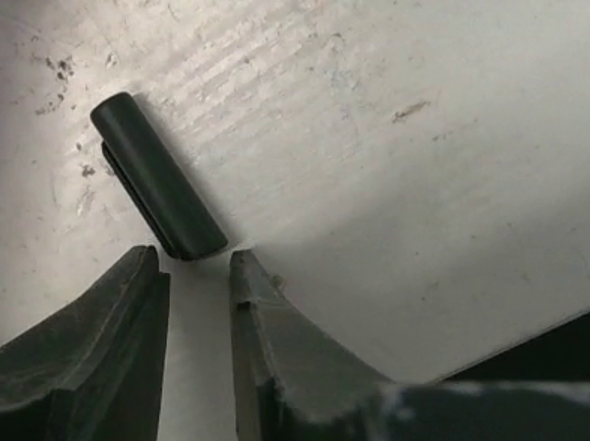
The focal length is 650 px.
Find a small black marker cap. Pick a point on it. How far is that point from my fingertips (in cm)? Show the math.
Where the fingertips would meet: at (193, 262), depth: about 14.9 cm
Small black marker cap: at (189, 236), depth: about 14.5 cm
Forward = object depth - fingertip depth = 14.5 - 14.9 = -0.4 cm
Right of the fingertips: about -0.1 cm
Down from the fingertips: about -0.6 cm
Total distance = sqrt(forward^2 + right^2 + down^2) = sqrt((-0.4)^2 + (-0.1)^2 + (-0.6)^2) = 0.7 cm
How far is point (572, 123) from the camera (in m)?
0.135
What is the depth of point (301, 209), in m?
0.149
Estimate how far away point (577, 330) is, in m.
0.140
